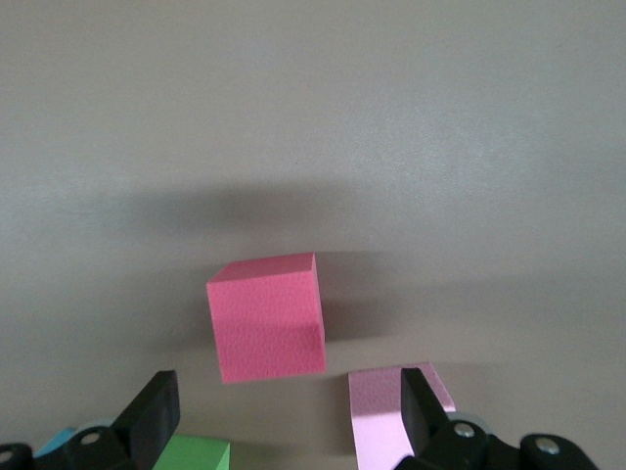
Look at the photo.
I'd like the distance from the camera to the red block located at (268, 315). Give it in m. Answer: 0.211 m
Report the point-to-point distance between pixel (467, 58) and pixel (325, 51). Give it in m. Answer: 0.091 m
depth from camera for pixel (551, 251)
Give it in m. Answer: 0.252 m
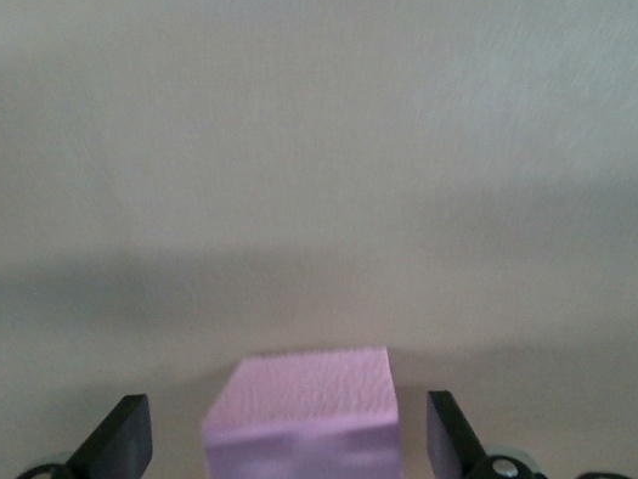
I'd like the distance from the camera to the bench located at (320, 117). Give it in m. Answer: 0.186 m
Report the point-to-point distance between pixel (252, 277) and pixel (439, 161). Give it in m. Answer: 0.089 m
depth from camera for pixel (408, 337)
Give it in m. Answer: 0.194 m
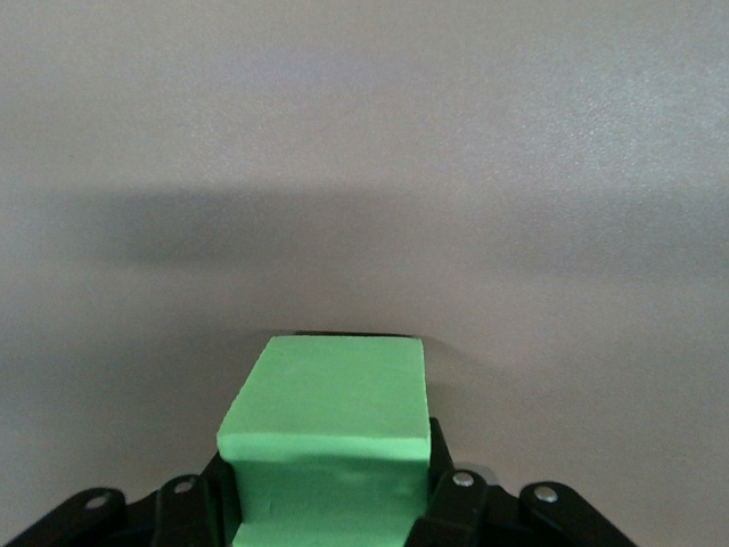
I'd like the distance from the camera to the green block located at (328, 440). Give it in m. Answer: 0.118 m
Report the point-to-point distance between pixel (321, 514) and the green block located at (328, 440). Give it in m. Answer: 0.023 m
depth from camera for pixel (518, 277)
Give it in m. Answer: 0.167 m
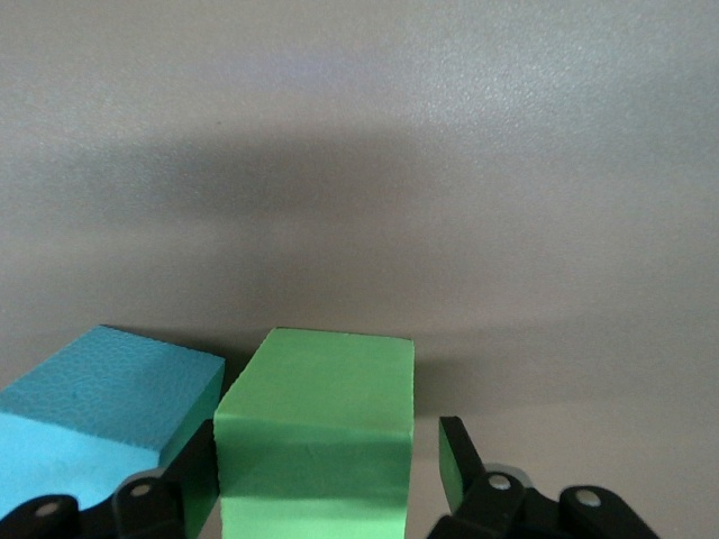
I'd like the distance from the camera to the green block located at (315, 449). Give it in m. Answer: 0.125 m
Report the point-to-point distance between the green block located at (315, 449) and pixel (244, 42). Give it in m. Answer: 0.135 m
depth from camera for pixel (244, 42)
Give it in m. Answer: 0.149 m
